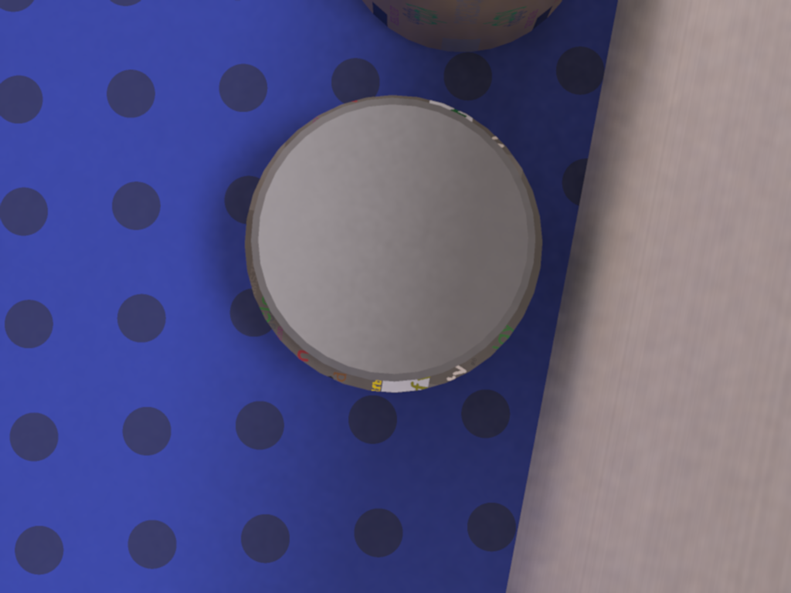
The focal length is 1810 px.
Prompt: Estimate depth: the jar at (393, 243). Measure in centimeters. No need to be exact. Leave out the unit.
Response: 46

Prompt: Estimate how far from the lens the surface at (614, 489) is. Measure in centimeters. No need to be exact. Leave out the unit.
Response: 35

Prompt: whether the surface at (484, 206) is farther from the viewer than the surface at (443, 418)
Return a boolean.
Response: false

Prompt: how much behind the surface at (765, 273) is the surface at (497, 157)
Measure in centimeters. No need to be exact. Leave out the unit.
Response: 22

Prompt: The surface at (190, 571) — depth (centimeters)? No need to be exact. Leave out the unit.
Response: 56

